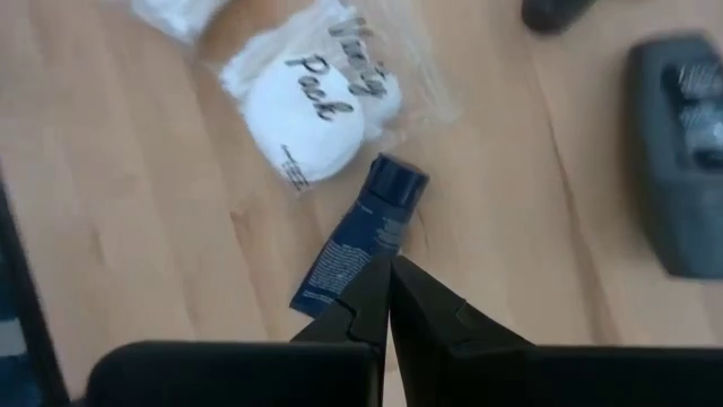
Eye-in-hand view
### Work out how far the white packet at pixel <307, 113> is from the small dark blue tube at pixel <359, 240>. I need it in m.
~0.069 m

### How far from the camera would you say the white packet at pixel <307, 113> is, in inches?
~7.2 in

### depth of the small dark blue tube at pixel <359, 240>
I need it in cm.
~18.8 cm

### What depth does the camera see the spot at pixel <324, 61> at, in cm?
~18.1 cm

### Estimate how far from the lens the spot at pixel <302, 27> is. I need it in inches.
~7.4 in

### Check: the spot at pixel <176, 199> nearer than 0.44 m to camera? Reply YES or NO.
YES

